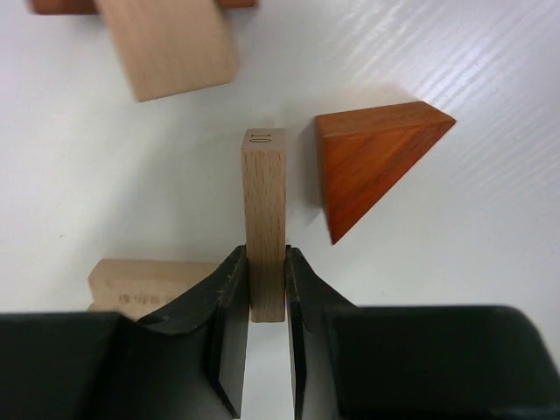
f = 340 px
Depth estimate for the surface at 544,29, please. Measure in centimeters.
Roughly 11.8 cm.
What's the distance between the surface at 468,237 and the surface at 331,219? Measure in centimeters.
It comes to 8.2 cm.
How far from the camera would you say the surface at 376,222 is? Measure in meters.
Looks like 0.156 m.
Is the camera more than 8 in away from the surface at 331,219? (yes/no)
no
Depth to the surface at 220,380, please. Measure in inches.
Somewhere near 2.7 in.
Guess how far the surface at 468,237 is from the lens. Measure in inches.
Estimated at 6.3 in.
